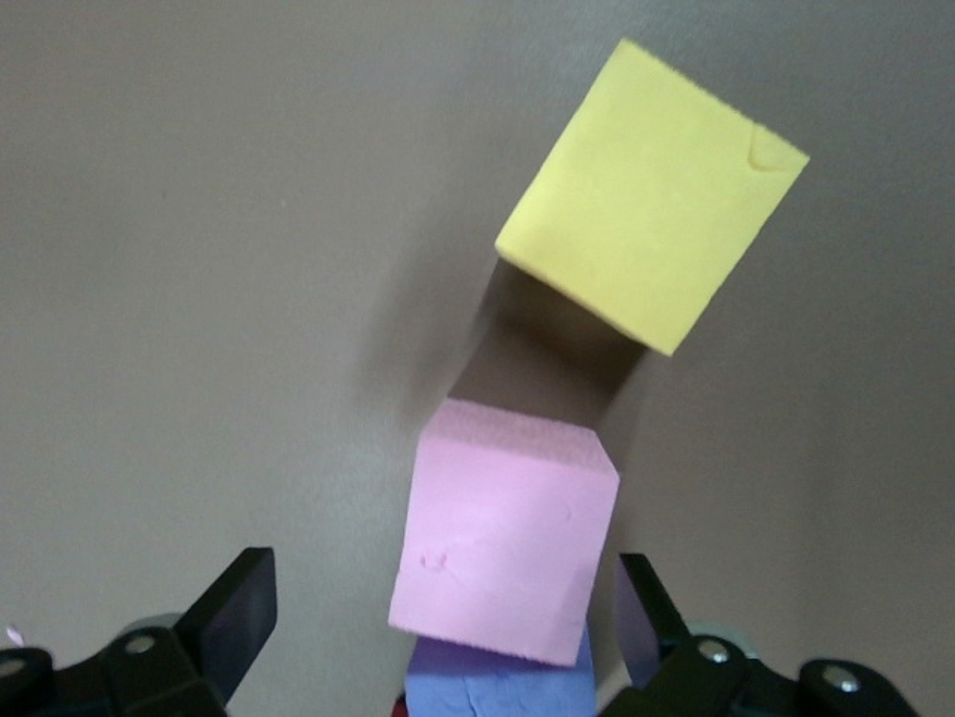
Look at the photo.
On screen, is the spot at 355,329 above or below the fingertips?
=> Above.
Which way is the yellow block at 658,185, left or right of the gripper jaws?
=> right
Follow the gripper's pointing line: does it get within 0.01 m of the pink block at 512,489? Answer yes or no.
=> No.
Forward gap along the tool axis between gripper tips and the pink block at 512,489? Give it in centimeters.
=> 1
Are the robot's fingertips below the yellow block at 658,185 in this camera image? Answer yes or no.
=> Yes.
